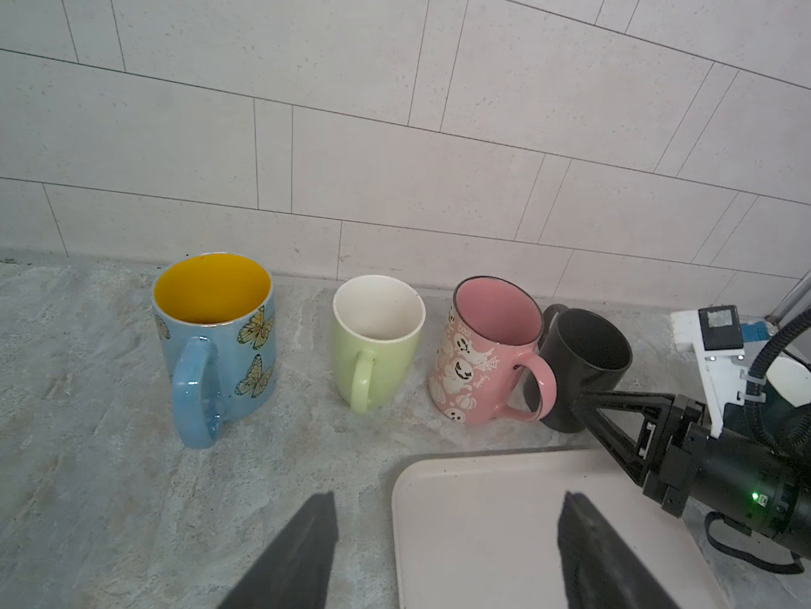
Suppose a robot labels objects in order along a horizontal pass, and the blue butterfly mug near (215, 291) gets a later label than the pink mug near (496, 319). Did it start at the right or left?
Right.
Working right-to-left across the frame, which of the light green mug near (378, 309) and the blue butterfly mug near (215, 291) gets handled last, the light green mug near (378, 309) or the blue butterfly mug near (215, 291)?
The blue butterfly mug.
